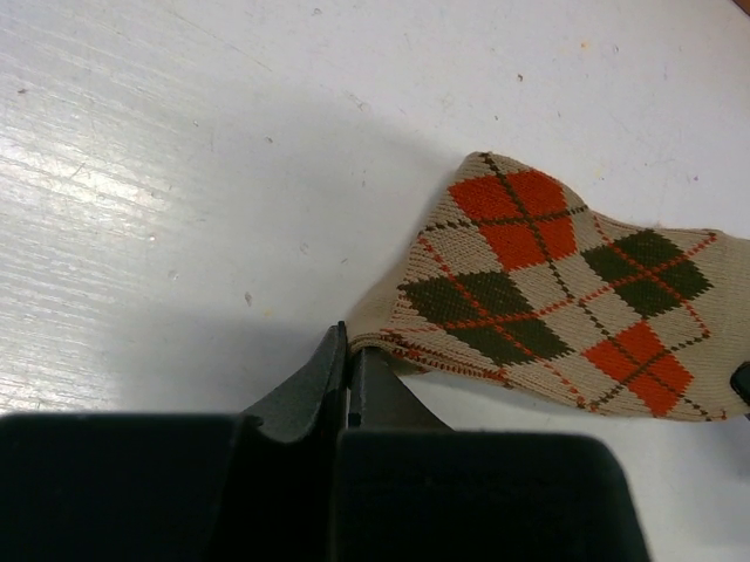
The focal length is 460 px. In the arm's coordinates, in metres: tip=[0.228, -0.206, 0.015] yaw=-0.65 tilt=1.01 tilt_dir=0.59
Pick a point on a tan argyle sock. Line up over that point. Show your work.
Tan argyle sock: at (522, 289)
Going straight down, the gripper lands at: (346, 336)
Offset right in the picture ~ 0.056 m
Offset up in the picture ~ 0.017 m
Picture right, in the arm's axes = (cos(yaw), sin(yaw)) = (cos(-0.65), sin(-0.65)) = (0.796, -0.605)
Picture up, in the arm's axes = (-sin(yaw), cos(yaw)) = (0.605, 0.796)
Move = offset right * picture right + offset up * picture up = 0.056 * (0.796, -0.605) + 0.017 * (0.605, 0.796) = (0.055, -0.020) m
Goal = tip + move = (0.228, -0.206) + (0.055, -0.020) = (0.283, -0.226) m
Distance to move = sqrt(0.055**2 + (-0.020)**2) = 0.059 m
Lined up before moving (within 0.02 m)? 0.059 >= 0.02, so no
